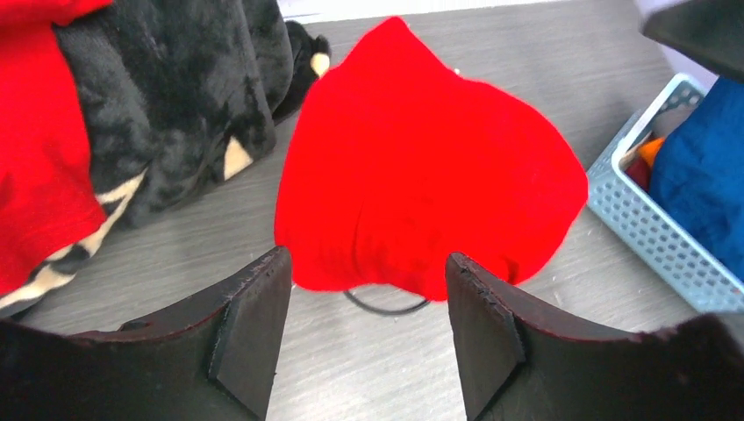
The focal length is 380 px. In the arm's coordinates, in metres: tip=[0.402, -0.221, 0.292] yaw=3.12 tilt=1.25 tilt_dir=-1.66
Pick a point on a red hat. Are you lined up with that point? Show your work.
Red hat: at (432, 170)
Where the gripper would land, going straight down: (316, 321)
Offset right in the picture ≈ 0.042 m
Offset up in the picture ≈ 0.057 m
Picture right, in the arm's axes = (cos(yaw), sin(yaw)) = (cos(3.12), sin(3.12)) = (-1.000, 0.022)
Picture up, in the arm's axes = (-sin(yaw), cos(yaw)) = (-0.022, -1.000)
Move = offset right * picture right + offset up * picture up = 0.042 * (-1.000, 0.022) + 0.057 * (-0.022, -1.000) = (-0.043, -0.056) m
New position = tip + move = (0.402, -0.221) + (-0.043, -0.056) = (0.359, -0.277) m
Distance to move = sqrt((-0.043)^2 + (-0.056)^2) = 0.071 m
Lined up (within 0.02 m)? 0.071 >= 0.02, so no
